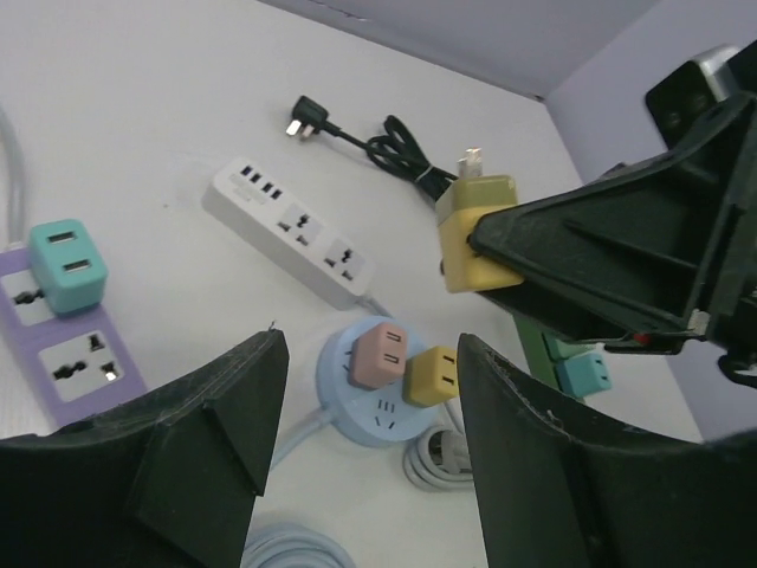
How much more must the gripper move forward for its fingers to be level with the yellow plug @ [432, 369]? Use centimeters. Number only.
9.8
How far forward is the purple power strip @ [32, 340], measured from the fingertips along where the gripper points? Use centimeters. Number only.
5.5
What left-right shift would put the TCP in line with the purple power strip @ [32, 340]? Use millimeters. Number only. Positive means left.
193
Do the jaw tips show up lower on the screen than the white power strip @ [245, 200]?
yes
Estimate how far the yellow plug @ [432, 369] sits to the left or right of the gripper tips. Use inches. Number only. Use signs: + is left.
-1.6
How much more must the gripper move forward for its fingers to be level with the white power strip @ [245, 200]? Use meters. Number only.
0.210
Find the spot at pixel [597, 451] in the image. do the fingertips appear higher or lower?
higher
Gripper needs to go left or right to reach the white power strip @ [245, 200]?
left
